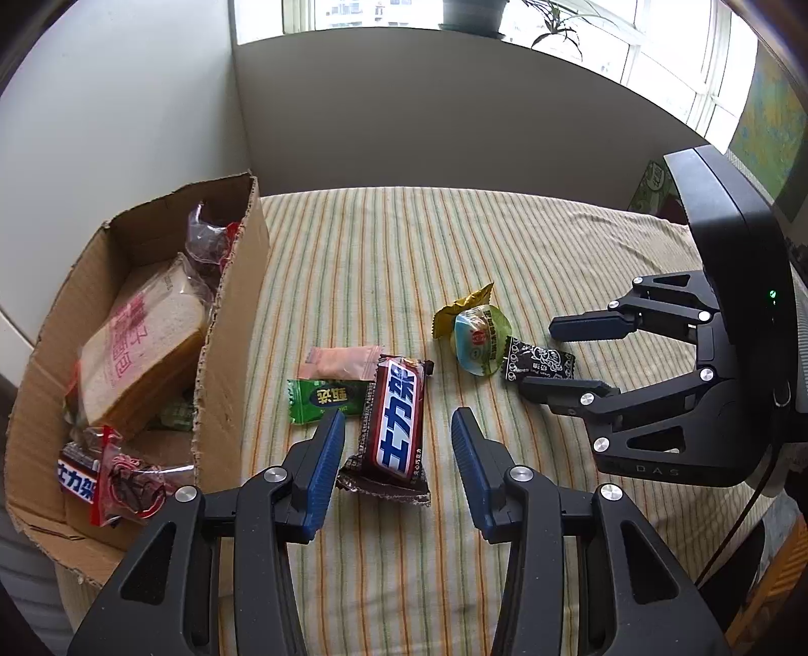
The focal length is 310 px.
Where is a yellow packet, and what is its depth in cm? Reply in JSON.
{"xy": [462, 306], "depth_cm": 17.3}
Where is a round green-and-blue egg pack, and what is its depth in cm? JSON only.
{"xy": [477, 341], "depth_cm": 16.5}
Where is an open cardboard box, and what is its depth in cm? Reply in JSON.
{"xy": [233, 303], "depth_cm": 13.6}
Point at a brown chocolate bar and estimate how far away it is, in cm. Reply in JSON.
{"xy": [397, 422], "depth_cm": 13.6}
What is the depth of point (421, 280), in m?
0.214
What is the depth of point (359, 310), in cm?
19.6
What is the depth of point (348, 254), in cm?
22.6
